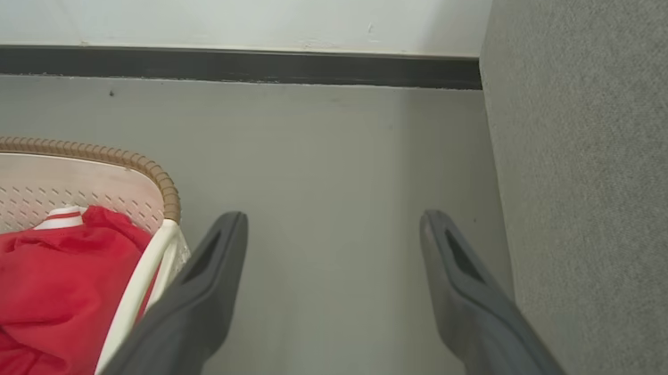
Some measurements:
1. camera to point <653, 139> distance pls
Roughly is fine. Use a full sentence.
From the viewpoint of this photo, point <653, 139> is 16 cm away.
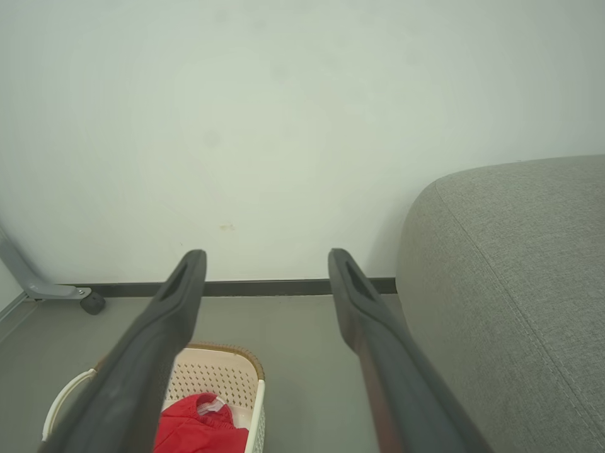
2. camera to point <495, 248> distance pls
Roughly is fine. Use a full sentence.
From the viewpoint of this photo, point <495, 248> is 33 cm away.
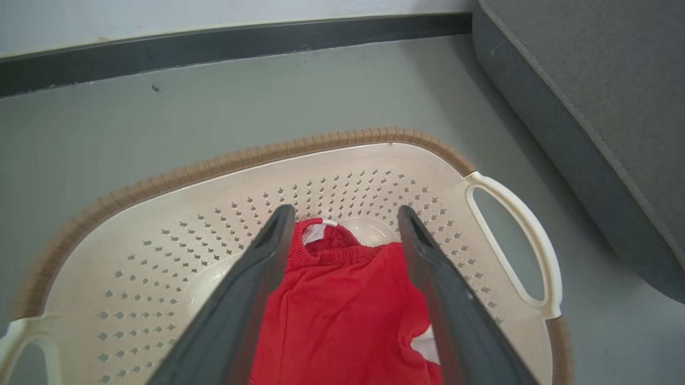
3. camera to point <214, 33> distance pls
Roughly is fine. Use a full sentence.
From the viewpoint of this photo, point <214, 33> is 34 cm away.
